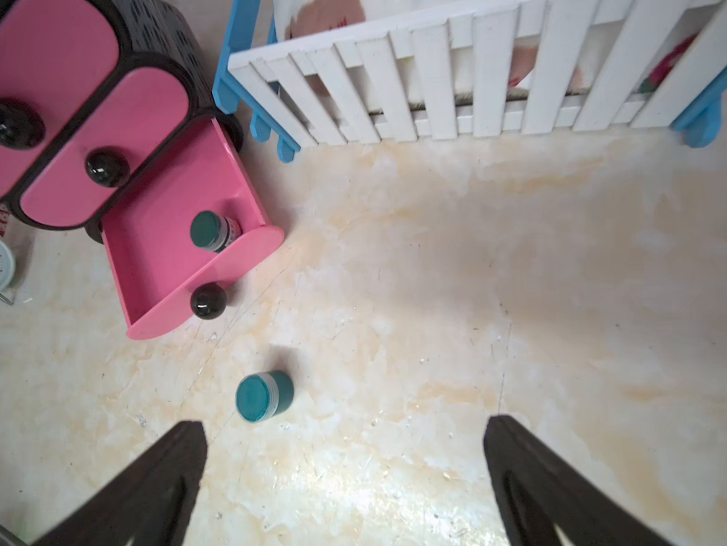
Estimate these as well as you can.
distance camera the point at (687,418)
182 millimeters.
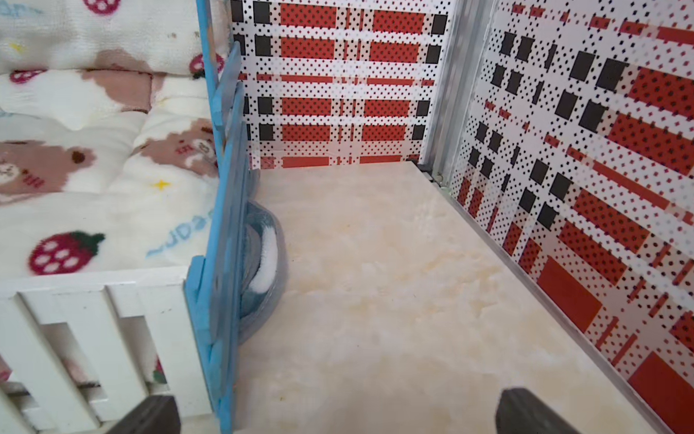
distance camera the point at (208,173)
252 millimeters.
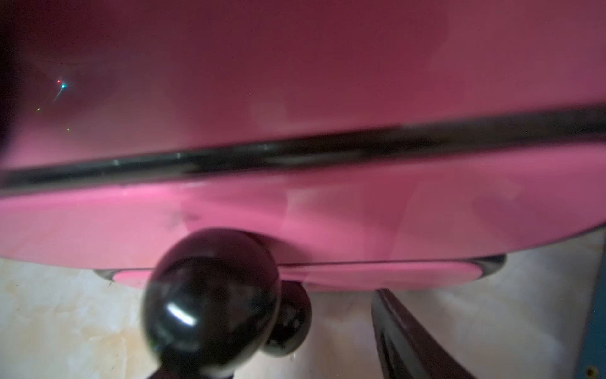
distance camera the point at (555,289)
116 millimeters.
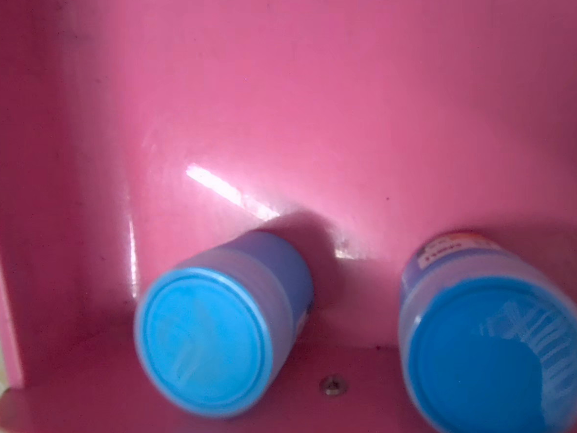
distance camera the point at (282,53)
90 millimeters.
